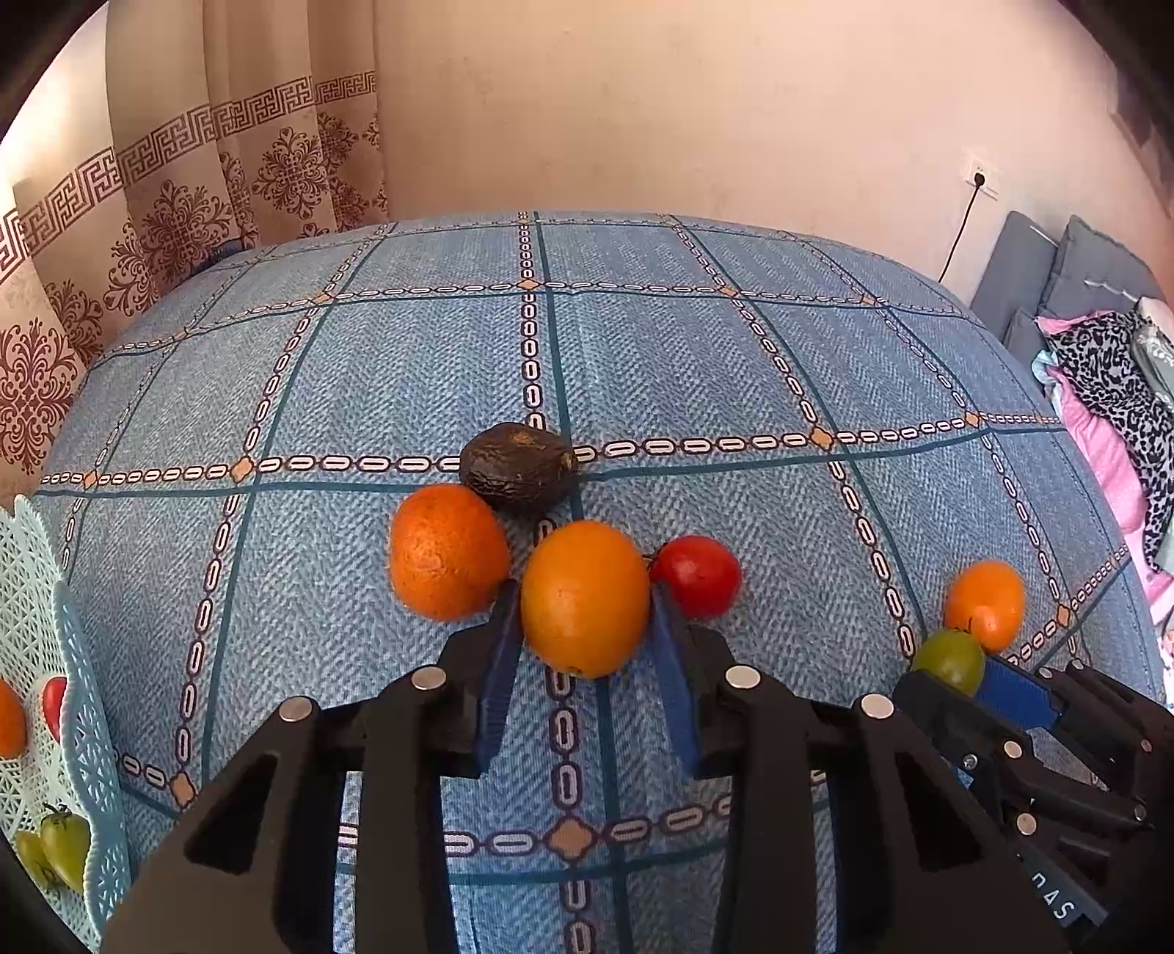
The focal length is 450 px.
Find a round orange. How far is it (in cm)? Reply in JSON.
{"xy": [446, 541], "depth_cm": 10.9}
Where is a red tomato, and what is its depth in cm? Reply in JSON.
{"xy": [703, 574], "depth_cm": 12.0}
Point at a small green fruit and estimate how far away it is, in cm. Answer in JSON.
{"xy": [952, 654], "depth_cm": 9.8}
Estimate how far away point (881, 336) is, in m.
0.240
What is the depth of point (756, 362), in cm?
20.8
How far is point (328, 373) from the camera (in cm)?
18.2
